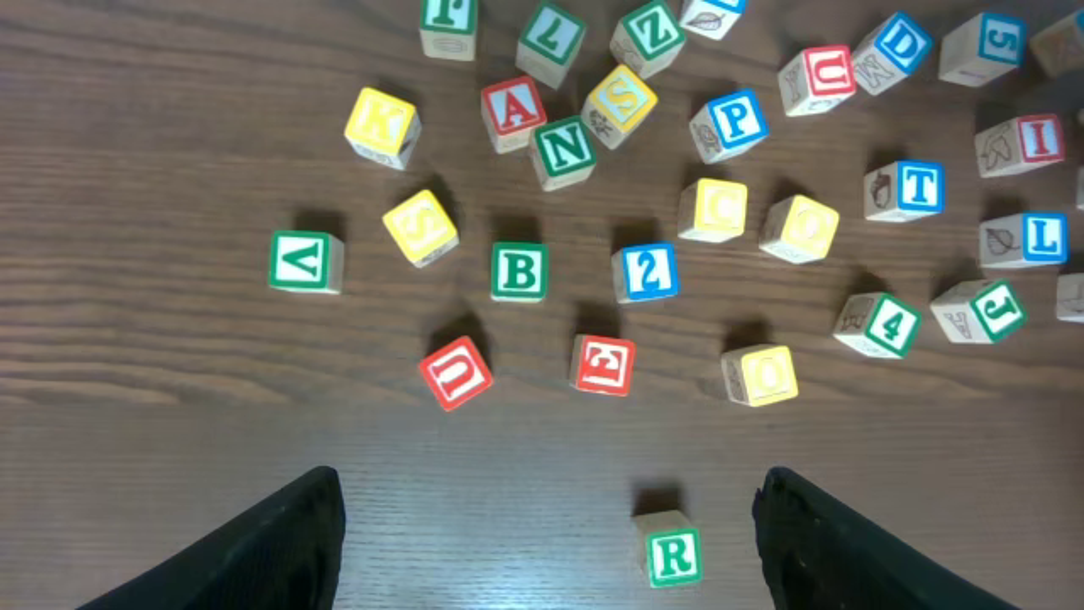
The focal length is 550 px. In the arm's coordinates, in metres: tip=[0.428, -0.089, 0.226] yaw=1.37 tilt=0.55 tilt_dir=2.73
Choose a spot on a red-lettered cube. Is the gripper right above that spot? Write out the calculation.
Red-lettered cube: pixel (458, 373)
Where the gripper would land: (493, 395)
Error right in the picture ~ -0.020 m
Error up in the picture ~ 0.014 m
Picture right, in the arm's axes = (cos(yaw), sin(yaw)) = (cos(1.37), sin(1.37)) = (0.199, 0.980)
Picture up, in the arm's axes = (-sin(yaw), cos(yaw)) = (-0.980, 0.199)
Move = error right * picture right + error up * picture up = -0.020 * (0.199, 0.980) + 0.014 * (-0.980, 0.199) = (-0.018, -0.017) m
Goal = tip + move = (0.428, -0.089) + (-0.018, -0.017) = (0.410, -0.106) m
Length of the move = sqrt((-0.018)**2 + (-0.017)**2) = 0.025 m
Lined up (within 0.02 m)? 0.025 >= 0.02, so no
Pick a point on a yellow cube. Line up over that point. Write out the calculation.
Yellow cube: pixel (419, 226)
Where the gripper would land: (493, 395)
Error right in the picture ~ -0.042 m
Error up in the picture ~ 0.092 m
Picture right, in the arm's axes = (cos(yaw), sin(yaw)) = (cos(1.37), sin(1.37)) = (0.199, 0.980)
Picture up, in the arm's axes = (-sin(yaw), cos(yaw)) = (-0.980, 0.199)
Move = error right * picture right + error up * picture up = -0.042 * (0.199, 0.980) + 0.092 * (-0.980, 0.199) = (-0.099, -0.023) m
Goal = tip + move = (0.428, -0.089) + (-0.099, -0.023) = (0.329, -0.112) m
Length of the move = sqrt((-0.099)**2 + (-0.023)**2) = 0.102 m
Already lined up (within 0.02 m)? 0.102 >= 0.02, so no
